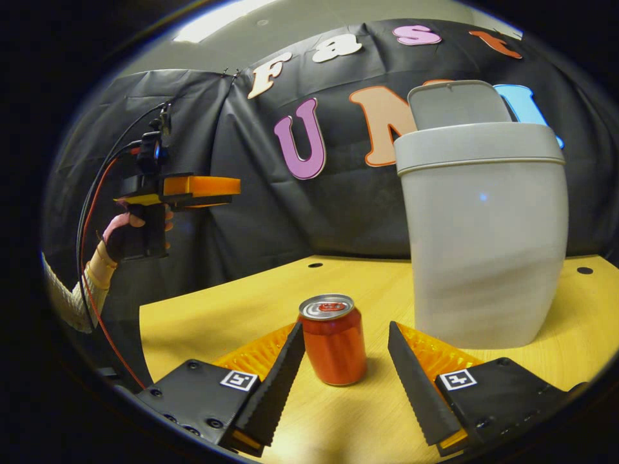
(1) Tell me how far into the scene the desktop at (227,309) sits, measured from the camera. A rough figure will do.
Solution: 17 inches
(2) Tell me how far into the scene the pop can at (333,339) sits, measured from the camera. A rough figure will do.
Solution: 6 inches
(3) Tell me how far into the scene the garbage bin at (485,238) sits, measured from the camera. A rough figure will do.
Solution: 6 inches
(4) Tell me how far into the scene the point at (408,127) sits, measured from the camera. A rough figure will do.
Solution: 18 inches
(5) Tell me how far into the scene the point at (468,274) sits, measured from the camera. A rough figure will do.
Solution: 7 inches
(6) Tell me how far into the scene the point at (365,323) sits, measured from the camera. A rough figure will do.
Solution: 13 inches
